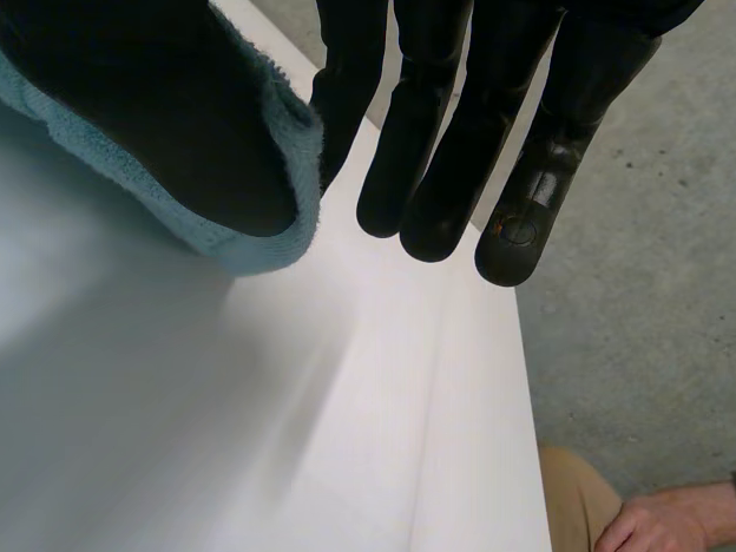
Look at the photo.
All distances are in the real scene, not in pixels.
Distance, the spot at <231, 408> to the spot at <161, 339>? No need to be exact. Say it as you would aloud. Forty-one millimetres
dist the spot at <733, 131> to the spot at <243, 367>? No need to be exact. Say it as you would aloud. Six hundred seventy-one millimetres
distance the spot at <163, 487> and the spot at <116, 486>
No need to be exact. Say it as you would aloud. Fifteen millimetres
